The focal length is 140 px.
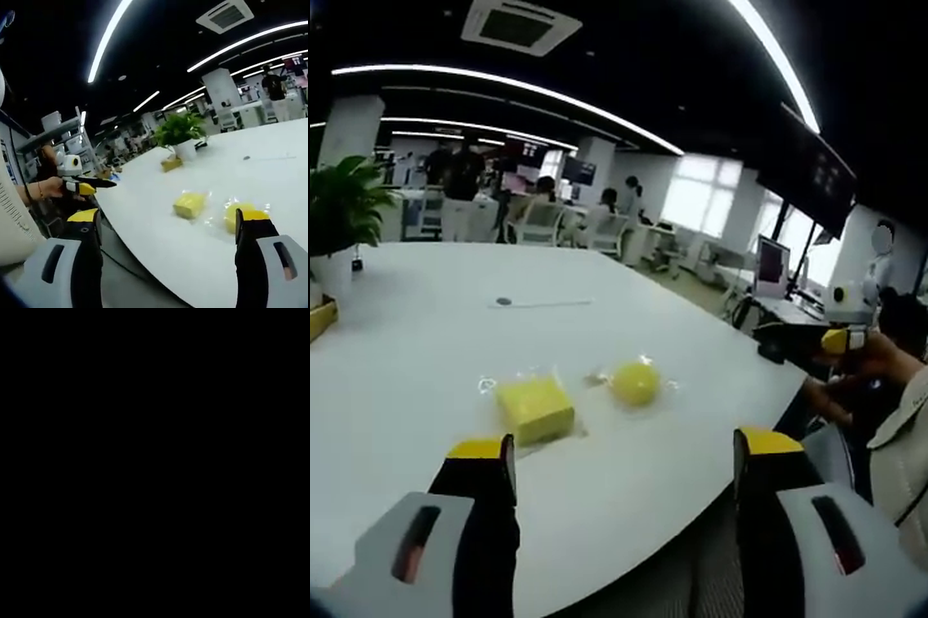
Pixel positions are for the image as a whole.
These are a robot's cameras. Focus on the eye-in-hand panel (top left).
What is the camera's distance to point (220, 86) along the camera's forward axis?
445.3 centimetres

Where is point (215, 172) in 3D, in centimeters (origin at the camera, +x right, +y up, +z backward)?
(27.6, -8.7, -56.6)

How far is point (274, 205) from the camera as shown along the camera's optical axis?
0.223m

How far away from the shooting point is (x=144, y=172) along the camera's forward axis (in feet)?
3.594

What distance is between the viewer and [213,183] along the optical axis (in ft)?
1.629

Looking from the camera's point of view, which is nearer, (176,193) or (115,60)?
(176,193)

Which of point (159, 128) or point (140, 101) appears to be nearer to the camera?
point (159, 128)

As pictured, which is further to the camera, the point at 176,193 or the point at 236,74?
the point at 236,74

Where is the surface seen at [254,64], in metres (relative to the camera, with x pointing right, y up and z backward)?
(4.103, 3.813, -3.563)

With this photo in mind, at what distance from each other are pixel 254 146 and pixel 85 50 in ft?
9.482

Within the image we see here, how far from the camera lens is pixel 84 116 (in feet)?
13.858

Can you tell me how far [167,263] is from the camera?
239mm

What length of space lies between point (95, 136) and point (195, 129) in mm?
5444

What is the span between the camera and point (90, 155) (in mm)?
2375

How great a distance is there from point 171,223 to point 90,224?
1.184ft

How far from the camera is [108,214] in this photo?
620 mm

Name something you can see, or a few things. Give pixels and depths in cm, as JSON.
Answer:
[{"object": "yellow ball", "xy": [231, 219], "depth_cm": 24.3}]

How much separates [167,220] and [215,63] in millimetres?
5805
